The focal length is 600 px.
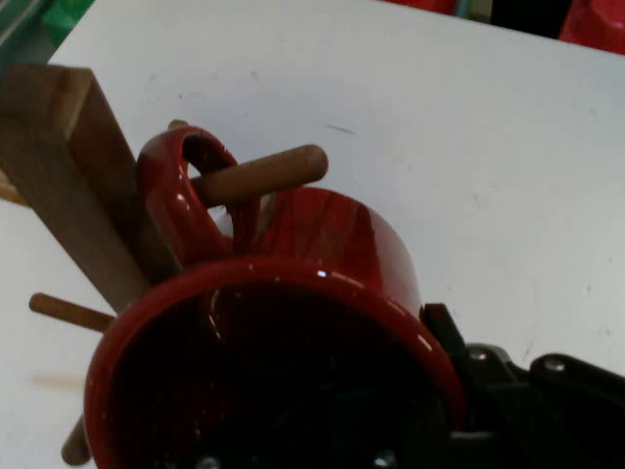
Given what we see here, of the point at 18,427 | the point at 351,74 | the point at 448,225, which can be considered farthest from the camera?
the point at 351,74

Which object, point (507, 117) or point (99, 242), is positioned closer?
point (99, 242)

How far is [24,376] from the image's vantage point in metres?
0.43

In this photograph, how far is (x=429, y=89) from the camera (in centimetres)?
55.6

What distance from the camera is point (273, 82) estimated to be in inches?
22.24

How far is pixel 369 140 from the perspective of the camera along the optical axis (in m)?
0.53

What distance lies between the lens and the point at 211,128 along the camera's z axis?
1.770 feet

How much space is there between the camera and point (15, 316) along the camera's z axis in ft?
1.48

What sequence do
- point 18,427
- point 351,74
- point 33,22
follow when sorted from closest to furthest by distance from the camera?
point 18,427
point 351,74
point 33,22

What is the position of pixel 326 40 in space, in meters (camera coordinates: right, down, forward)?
(0.014, -0.191, 0.590)

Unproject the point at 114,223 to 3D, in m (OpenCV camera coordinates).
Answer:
(-0.055, -0.003, 0.167)

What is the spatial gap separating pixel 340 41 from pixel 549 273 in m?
0.30

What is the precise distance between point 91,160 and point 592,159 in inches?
18.51

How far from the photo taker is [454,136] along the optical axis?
528mm

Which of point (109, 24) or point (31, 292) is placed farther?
point (109, 24)

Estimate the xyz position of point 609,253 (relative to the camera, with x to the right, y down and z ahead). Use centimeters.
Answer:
(23.1, 1.5, 46.8)

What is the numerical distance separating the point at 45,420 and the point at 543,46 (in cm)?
53.4

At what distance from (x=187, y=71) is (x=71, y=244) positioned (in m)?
0.43

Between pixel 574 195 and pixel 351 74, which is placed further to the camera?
pixel 351 74

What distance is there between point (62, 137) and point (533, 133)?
0.47 meters

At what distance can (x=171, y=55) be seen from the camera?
23.01 inches

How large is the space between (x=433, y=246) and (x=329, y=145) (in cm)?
13.1

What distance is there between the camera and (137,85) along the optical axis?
1.860 feet
